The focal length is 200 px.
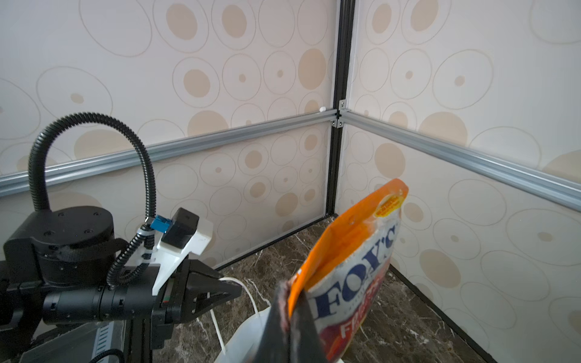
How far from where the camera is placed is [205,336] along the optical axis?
1.786 ft

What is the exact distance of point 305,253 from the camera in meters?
0.744

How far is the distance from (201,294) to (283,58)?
1.825ft

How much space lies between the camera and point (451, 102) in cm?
44.1

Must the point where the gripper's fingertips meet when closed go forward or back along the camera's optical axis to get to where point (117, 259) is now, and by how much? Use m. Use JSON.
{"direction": "forward", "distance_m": 0.123}

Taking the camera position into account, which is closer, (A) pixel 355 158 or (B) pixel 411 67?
(B) pixel 411 67

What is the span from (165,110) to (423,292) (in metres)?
0.877

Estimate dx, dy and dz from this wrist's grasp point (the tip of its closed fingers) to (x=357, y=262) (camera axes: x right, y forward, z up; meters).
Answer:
(0.034, 0.007, 0.012)

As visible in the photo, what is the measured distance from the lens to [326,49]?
0.620m

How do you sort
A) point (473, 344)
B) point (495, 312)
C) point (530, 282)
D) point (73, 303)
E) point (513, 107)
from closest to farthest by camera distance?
point (73, 303), point (513, 107), point (530, 282), point (495, 312), point (473, 344)

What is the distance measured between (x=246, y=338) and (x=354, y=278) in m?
0.331

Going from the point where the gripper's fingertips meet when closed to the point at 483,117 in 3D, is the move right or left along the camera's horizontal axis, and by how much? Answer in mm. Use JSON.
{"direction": "right", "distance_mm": 385}

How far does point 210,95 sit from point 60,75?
26.3cm

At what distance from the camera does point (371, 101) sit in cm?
61.3

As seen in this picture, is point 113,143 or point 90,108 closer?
point 90,108

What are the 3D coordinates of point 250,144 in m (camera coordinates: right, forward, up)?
(-0.122, 0.627, 0.103)

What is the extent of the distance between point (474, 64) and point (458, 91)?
4.9 centimetres

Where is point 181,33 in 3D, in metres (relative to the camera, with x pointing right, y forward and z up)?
(-0.234, 0.436, 0.294)

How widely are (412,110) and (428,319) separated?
533 millimetres

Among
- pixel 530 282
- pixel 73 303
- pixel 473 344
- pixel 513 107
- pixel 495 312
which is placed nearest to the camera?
pixel 73 303

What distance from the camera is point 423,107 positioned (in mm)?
492

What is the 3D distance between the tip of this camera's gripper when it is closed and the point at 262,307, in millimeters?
595

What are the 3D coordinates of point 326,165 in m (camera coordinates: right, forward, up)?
(0.150, 0.838, 0.054)

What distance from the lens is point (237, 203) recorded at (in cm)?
69.5

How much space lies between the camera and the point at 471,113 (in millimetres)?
416

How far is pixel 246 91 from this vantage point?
55.4 cm

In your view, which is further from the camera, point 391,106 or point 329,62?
point 329,62
